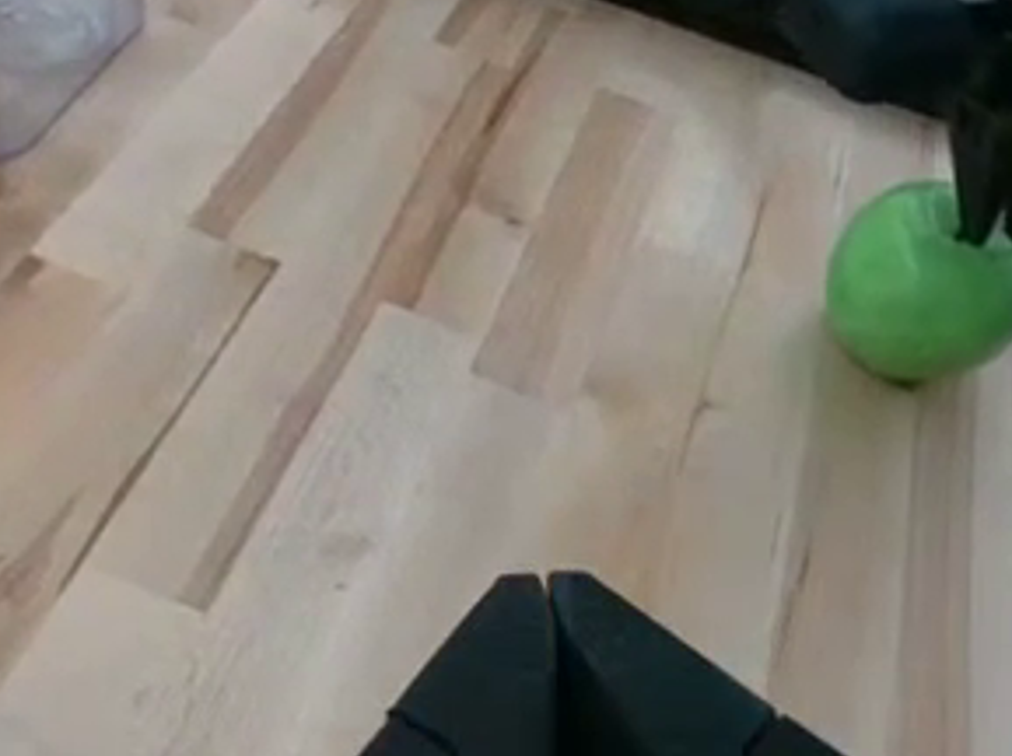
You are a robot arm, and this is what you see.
Query: Does the green apple @ 926,299 measure wider than 0.2 meters across? True or false?
Result: False
Query: How far from the camera would you say the green apple @ 926,299 is? Answer in m. Tell me briefly.
Result: It's roughly 0.435 meters from the lens.
